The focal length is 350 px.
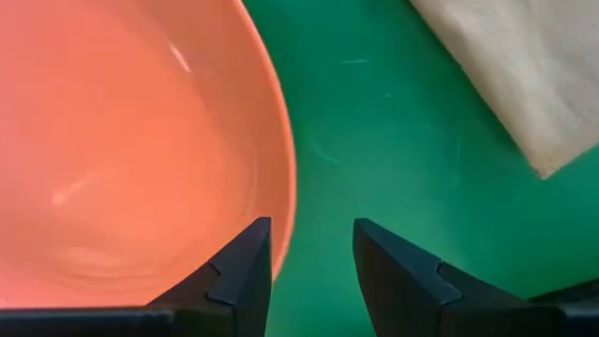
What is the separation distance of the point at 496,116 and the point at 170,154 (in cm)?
13.3

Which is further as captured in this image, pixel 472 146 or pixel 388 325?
pixel 472 146

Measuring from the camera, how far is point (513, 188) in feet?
0.521

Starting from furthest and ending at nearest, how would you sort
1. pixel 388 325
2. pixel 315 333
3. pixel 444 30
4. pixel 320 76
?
pixel 315 333 > pixel 320 76 > pixel 444 30 > pixel 388 325

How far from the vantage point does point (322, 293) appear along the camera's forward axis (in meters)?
0.190

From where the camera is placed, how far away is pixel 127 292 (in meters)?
0.153

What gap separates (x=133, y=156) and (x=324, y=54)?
0.092 metres

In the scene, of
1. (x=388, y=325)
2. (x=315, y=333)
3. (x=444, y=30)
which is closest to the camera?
(x=388, y=325)

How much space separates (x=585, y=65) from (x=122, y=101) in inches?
6.92

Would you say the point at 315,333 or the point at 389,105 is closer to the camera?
the point at 389,105

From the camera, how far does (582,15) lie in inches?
4.69

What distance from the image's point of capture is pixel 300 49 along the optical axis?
14.4 cm

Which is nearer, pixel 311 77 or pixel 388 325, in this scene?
pixel 388 325

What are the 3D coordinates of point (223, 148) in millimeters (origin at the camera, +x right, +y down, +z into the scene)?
(-32, -8, 144)

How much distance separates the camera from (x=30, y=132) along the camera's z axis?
0.141 metres

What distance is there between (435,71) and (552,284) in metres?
0.126

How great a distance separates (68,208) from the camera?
15.1 cm

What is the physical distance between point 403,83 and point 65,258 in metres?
0.170

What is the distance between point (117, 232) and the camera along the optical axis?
15.4cm

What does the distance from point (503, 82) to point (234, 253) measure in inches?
4.59

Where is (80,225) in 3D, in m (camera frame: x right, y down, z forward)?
(-0.100, 0.026, 0.153)

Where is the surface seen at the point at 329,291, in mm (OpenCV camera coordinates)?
(17, 68, 189)

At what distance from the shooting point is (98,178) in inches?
5.87
